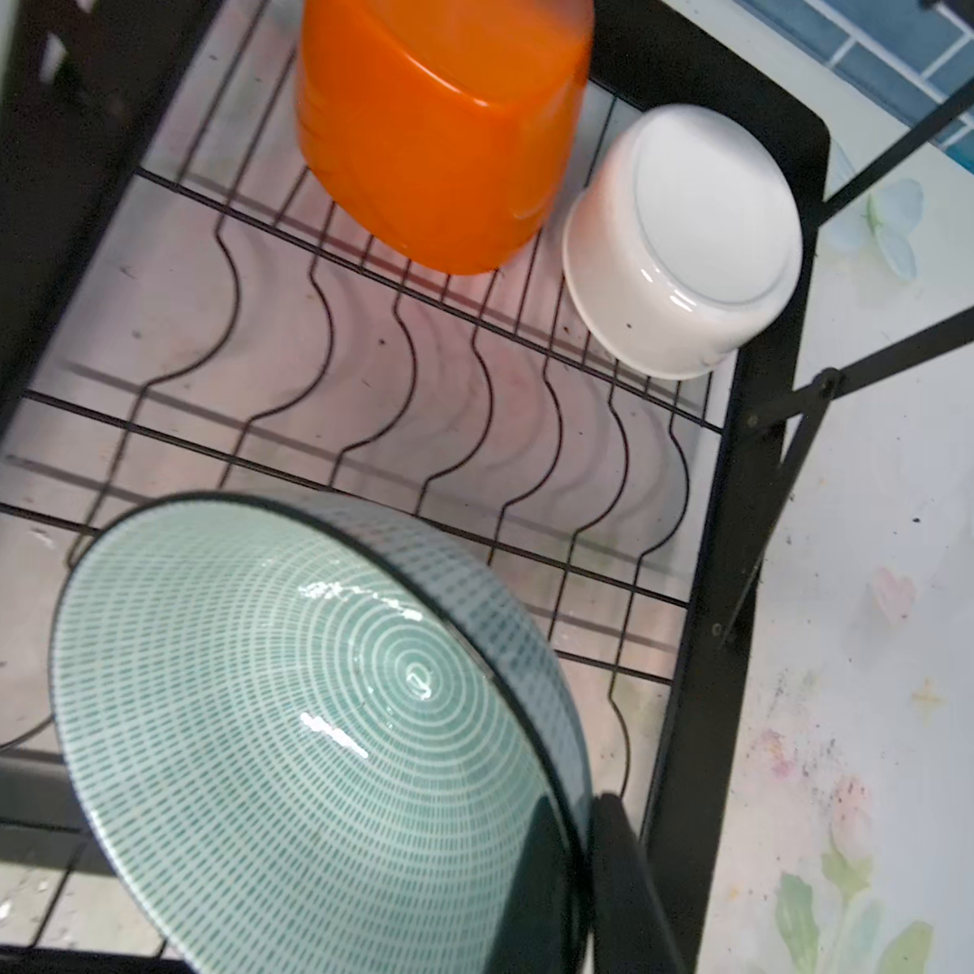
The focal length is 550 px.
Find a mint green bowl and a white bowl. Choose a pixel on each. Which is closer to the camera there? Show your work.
Mint green bowl: pixel (318, 725), depth ≈ 12.9 cm
White bowl: pixel (681, 225), depth ≈ 23.8 cm
Compare the depths: 12.9 < 23.8
Closer: mint green bowl
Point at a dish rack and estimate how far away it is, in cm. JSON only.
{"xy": [166, 329], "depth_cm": 22.8}
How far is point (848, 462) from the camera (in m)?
0.359
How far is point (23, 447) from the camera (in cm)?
20.8
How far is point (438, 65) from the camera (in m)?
0.180
